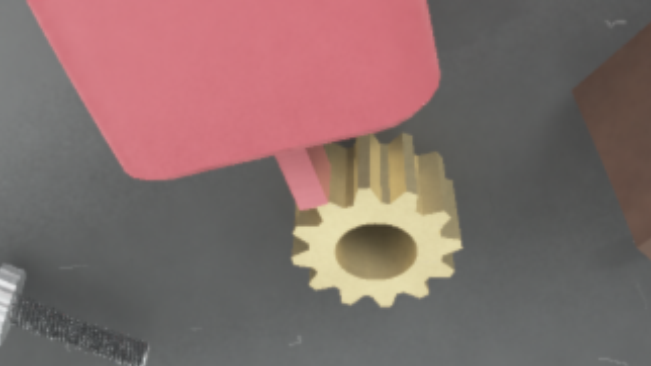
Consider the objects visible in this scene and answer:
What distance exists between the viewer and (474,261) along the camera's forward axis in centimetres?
13.9

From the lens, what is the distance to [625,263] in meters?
0.137

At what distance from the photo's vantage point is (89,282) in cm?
15.0

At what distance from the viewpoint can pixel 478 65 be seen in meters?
0.108

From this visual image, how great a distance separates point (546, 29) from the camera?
0.335ft

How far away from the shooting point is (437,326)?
15.4 centimetres

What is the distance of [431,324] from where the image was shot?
153mm

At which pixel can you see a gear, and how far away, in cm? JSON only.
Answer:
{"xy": [379, 245], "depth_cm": 12.6}

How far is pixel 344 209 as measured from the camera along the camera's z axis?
0.108 meters

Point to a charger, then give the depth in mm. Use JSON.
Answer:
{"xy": [245, 13], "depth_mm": 60}

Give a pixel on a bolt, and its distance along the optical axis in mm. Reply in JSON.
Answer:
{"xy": [49, 322], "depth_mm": 143}
